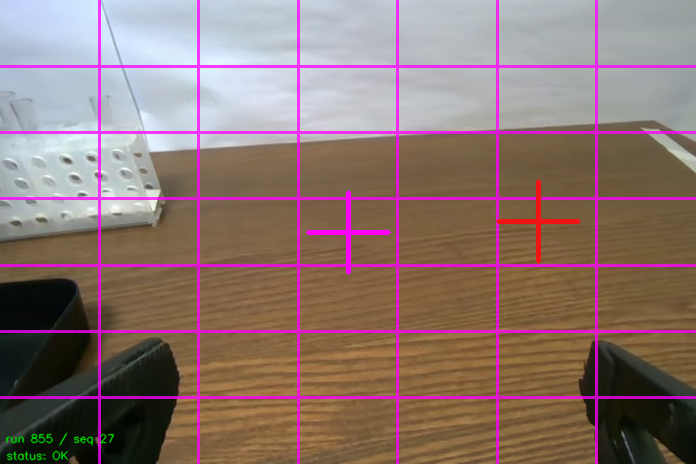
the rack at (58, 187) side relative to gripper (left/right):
Left
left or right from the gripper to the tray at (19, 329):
Left
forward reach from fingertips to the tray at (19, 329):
0.132 m
